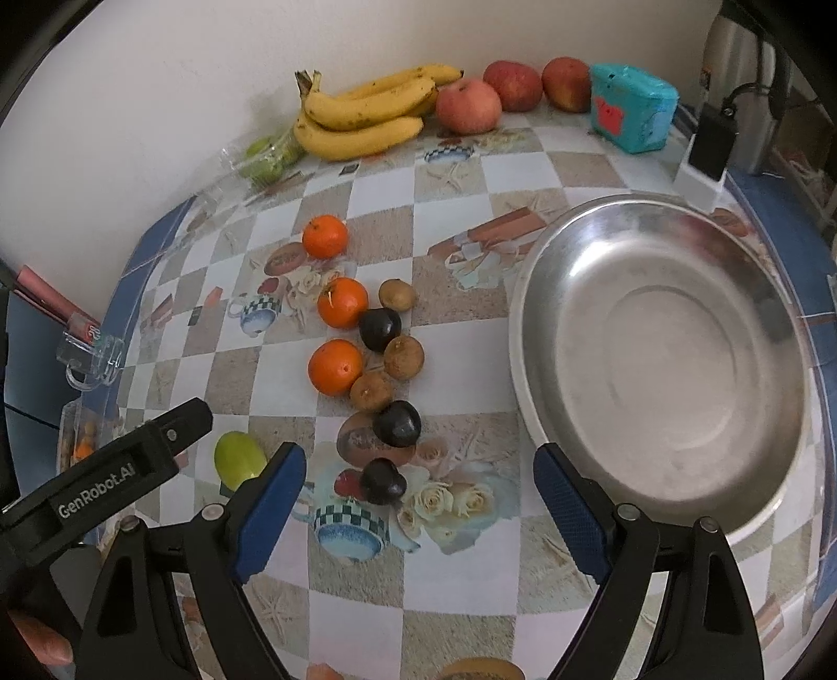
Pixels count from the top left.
To reach the large steel bowl at [655, 348], the small brown fruit at [405, 352] would have to move horizontally in the image, toward the right.
To place the small dark fruit at [379, 324] at the large steel bowl at [655, 348], the robot would have to move it horizontally to the right in the image.
